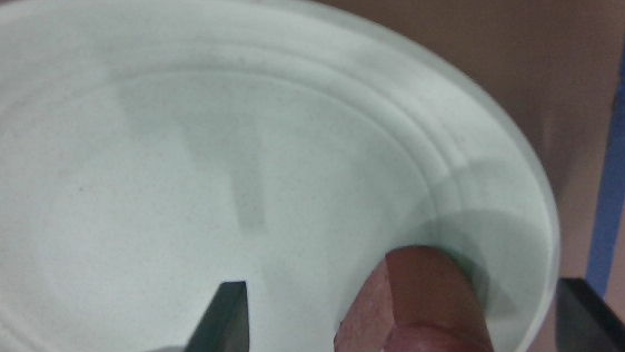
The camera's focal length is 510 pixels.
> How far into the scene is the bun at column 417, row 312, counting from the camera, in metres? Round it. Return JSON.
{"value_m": 0.14}
